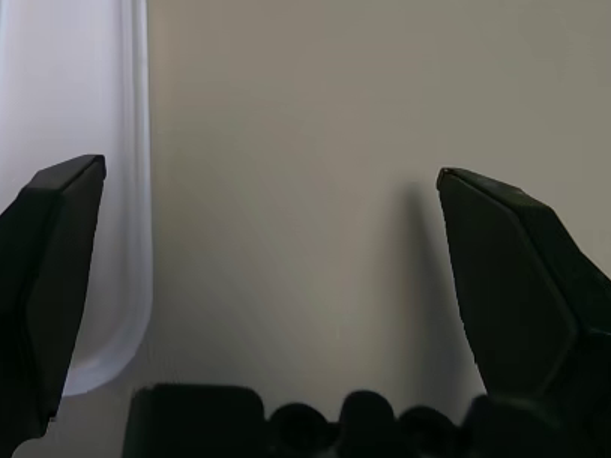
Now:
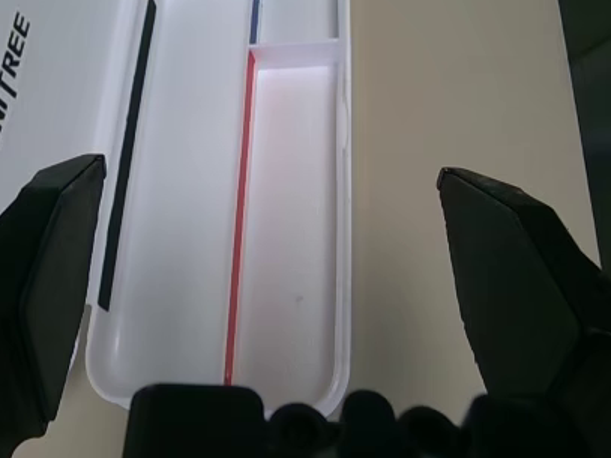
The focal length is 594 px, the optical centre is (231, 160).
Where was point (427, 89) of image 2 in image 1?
[600, 121]
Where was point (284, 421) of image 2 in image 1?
on the gripper
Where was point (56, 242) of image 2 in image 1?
on the gripper
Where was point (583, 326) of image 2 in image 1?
on the gripper
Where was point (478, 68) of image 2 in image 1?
out of view
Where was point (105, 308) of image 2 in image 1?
out of view
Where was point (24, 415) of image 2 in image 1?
on the gripper
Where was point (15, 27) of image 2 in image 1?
out of view
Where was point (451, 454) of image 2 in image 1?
on the gripper
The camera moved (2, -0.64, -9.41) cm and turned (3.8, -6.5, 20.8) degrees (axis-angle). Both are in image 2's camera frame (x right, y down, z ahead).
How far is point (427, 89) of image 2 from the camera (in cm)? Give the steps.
Same point in image 1: (600, 121)
Lens distortion: small
With the camera's turn undone = (600, 121) rotated by (-3.8, 6.5, -20.8) degrees = (660, 8)
Parallax in x = 660 - 427 = 233 px
Pixels from centre = 660 - 231 = 429 px
Depth = (focal length · move right - pixels from centre · move ahead) / parallax = (594 · 2 - 429 · (-9.41)) / 233 = (1188 - (-4036.89)) / 233 = 5224.89 / 233 = 22.4 cm
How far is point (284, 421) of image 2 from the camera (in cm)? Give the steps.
Same point in image 1: it moves with the camera, so can't triangulate
Depth by eye ≈ 6.4 cm
